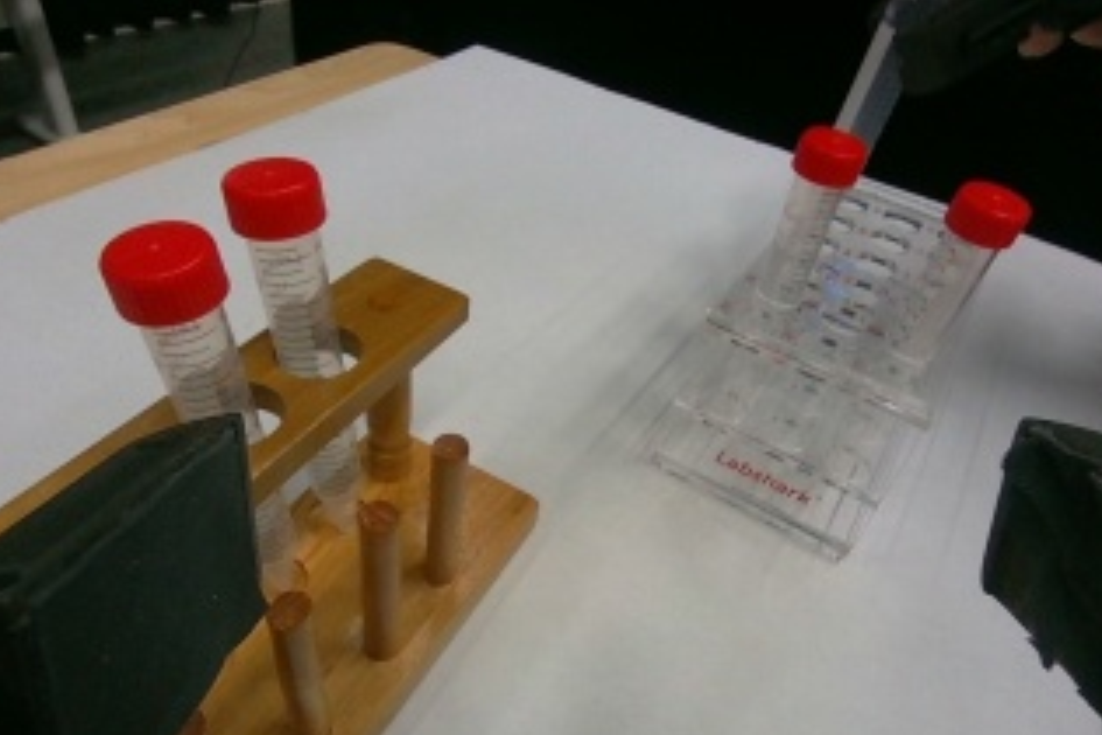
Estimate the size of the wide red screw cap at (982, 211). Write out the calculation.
True size ≈ 2.0 cm
Opposite edges: (953, 197), (1019, 229)
Apparent size = √((1019 - 953)² + (229 - 197)²) = 73 px
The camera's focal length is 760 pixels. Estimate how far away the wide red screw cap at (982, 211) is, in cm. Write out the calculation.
Depth = focal length · true size / apparent size = 760 · 2.0 / 73 = 20.8 cm
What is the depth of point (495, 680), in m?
0.228
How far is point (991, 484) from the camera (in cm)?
31.8
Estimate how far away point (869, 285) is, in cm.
29.3
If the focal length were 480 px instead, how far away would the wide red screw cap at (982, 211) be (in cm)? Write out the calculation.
Depth = focal length · true size / apparent size = 480 · 2.0 / 73 = 13.2 cm
